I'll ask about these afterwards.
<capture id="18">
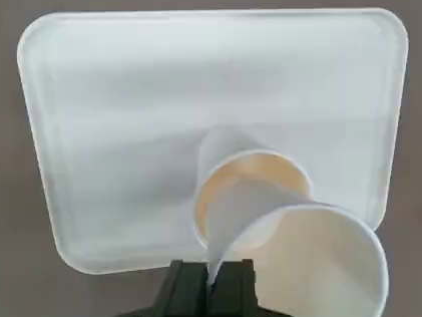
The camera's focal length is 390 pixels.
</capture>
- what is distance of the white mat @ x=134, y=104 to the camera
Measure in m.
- 0.312 m
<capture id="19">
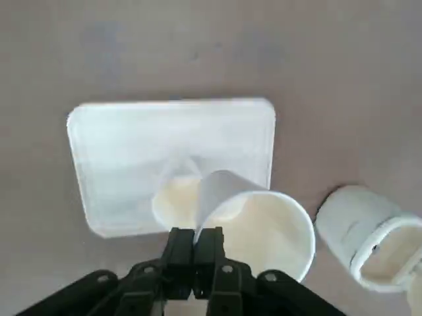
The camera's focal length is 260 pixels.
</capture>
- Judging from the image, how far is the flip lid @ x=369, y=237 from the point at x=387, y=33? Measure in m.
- 0.312 m
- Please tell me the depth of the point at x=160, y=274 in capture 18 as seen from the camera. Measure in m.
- 0.372 m
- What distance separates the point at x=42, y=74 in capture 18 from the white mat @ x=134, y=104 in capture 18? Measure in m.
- 0.070 m
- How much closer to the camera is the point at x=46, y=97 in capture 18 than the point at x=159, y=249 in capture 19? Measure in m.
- 0.155 m
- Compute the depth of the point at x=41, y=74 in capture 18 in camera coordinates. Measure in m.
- 0.296 m
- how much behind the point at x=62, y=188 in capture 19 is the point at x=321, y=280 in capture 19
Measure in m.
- 0.172 m
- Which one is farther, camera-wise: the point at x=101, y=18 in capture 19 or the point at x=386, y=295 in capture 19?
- the point at x=386, y=295 in capture 19
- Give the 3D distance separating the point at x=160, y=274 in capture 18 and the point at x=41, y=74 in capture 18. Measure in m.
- 0.205 m
